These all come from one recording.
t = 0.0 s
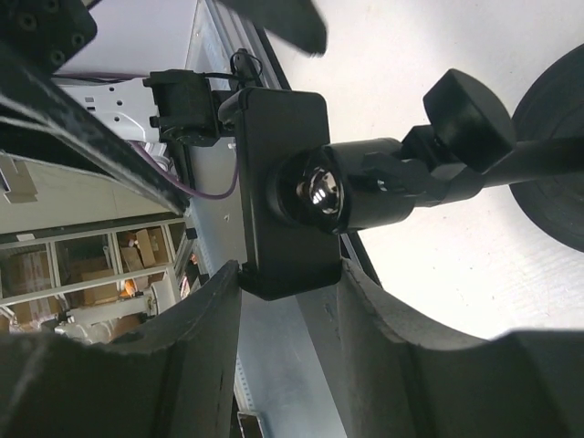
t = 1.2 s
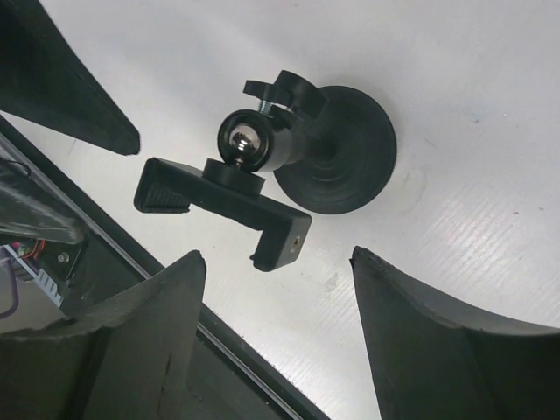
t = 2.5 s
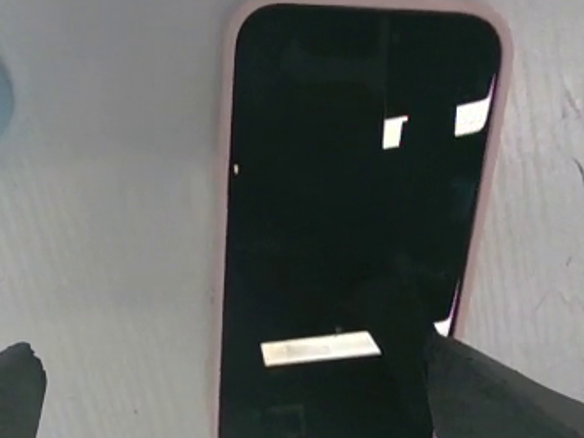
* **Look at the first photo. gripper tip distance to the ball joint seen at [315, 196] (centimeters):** 5
